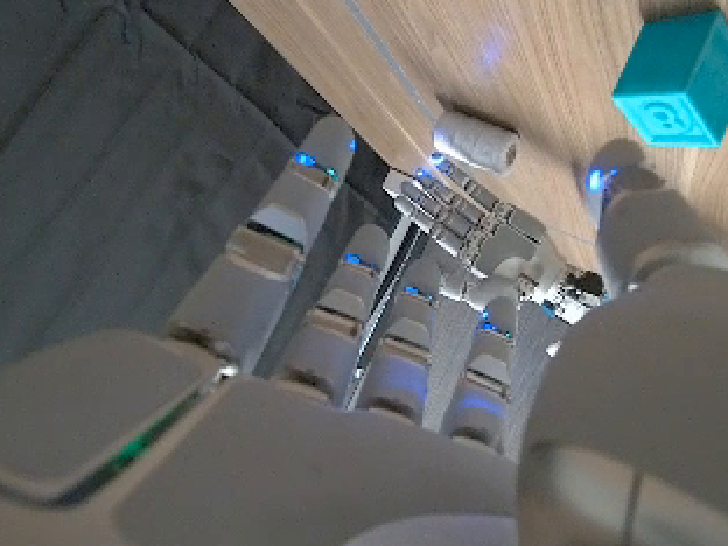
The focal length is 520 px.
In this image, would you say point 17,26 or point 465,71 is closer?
point 465,71

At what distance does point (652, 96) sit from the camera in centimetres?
29.0

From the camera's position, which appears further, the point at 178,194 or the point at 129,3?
the point at 178,194

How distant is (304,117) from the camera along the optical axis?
3.330 feet

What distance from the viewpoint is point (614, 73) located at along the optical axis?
0.378m

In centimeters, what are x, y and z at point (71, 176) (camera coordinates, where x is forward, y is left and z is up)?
(83.2, 38.8, 12.2)

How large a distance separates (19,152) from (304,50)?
37.4 cm

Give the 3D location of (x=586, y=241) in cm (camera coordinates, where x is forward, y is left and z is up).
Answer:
(82.1, -37.9, 5.0)

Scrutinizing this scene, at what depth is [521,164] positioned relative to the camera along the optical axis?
67.4 cm

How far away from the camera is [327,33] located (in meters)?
0.645

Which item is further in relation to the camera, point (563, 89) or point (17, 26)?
point (17, 26)

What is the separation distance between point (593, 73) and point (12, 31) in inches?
25.95

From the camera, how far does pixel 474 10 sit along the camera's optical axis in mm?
421

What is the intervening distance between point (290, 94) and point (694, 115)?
786mm

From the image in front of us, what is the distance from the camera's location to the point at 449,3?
1.422ft

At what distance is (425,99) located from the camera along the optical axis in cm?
65.3

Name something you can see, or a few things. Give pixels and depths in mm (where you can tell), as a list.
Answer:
- teal block (684, 78): 274 mm
- white thread spool (474, 143)

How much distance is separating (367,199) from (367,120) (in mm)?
378
